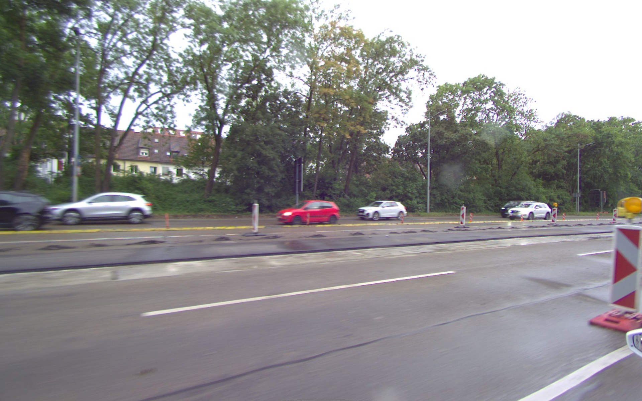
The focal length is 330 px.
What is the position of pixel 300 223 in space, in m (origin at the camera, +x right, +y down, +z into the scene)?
(-1.26, 1.08, 18.41)

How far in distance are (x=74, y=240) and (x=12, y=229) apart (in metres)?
4.38

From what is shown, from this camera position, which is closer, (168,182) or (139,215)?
(139,215)

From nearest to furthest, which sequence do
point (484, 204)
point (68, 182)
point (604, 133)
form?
point (68, 182)
point (484, 204)
point (604, 133)

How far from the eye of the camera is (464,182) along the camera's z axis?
126ft

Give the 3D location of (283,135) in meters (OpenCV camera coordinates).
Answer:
(-3.05, -4.99, 25.31)

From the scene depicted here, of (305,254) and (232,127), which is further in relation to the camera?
(232,127)

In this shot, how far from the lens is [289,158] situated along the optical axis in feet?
95.2

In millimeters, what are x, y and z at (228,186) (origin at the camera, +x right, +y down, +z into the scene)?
(-7031, -1177, 24489)

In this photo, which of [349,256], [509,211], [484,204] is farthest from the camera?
[484,204]

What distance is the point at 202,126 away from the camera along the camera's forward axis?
2281 centimetres

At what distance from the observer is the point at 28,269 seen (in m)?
6.64

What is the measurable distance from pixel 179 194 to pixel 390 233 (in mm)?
16425

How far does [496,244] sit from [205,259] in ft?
30.9

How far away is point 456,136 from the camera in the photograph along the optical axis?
33433 mm

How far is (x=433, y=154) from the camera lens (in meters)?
34.0

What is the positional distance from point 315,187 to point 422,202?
11843 millimetres

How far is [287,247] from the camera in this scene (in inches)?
389

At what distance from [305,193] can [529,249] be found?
20.6 metres

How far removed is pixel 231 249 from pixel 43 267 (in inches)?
159

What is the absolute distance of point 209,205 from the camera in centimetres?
2369

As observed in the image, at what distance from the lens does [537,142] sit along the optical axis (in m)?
40.5

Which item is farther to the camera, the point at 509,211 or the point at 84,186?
the point at 509,211
